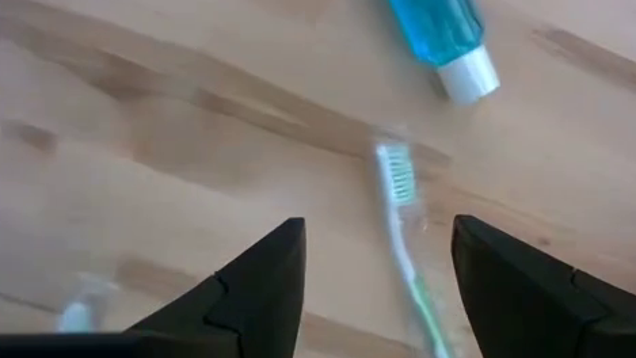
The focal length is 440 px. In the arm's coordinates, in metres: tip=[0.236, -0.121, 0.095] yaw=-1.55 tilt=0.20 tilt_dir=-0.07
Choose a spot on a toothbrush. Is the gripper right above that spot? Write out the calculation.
Toothbrush: at (392, 152)
Spot straight below the gripper: (364, 168)
Error right in the image ≈ 0.013 m
Error up in the image ≈ 0.009 m
Image right, in the arm's axes = (cos(yaw), sin(yaw)) = (cos(-1.55), sin(-1.55)) = (0.021, -1.000)
Image up, in the arm's axes = (-sin(yaw), cos(yaw)) = (1.000, 0.021)
Move = error right × image right + error up × image up = 0.013 × (0.021, -1.000) + 0.009 × (1.000, 0.021) = (0.009, -0.013) m
Target = tip + move = (0.236, -0.121) + (0.009, -0.013) = (0.245, -0.134) m
Length of the move = √(0.009² + (-0.013)²) = 0.016 m
Lined up (within 0.02 m)? 0.016 < 0.02, so yes
